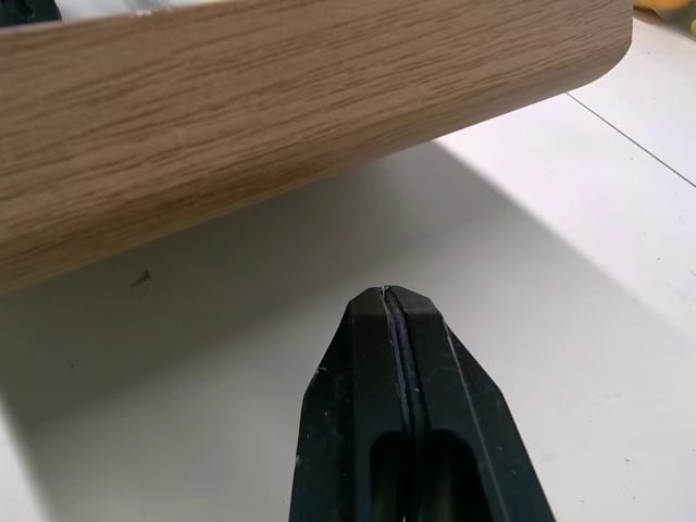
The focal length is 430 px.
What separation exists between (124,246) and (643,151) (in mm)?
248

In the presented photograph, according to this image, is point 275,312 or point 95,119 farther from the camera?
point 275,312

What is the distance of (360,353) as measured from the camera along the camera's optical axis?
68 millimetres

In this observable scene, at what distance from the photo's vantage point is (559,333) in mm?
143

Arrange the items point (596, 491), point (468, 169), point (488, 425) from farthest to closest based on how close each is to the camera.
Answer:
point (468, 169)
point (596, 491)
point (488, 425)

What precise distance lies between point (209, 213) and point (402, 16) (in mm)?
53

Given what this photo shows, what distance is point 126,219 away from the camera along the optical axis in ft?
0.235

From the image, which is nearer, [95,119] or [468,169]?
[95,119]

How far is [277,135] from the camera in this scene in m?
0.078

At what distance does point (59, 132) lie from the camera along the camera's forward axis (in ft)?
0.216

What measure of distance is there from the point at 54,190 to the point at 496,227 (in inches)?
5.97

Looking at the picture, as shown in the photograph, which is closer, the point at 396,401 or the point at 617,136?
the point at 396,401

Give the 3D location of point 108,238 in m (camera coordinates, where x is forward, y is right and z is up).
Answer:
(0.073, -0.040, 0.004)

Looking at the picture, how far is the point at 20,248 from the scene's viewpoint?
0.067 metres

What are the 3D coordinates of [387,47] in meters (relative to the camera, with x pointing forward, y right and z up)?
(0.083, 0.009, 0.041)

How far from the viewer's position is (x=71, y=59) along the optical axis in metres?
0.066

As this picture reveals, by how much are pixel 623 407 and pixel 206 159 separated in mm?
137

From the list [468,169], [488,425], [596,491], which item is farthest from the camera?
[468,169]

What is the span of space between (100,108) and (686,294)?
0.198m

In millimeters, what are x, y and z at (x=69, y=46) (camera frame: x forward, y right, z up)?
(65, -42, 33)

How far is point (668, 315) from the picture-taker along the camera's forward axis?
0.154m

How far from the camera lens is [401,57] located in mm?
84
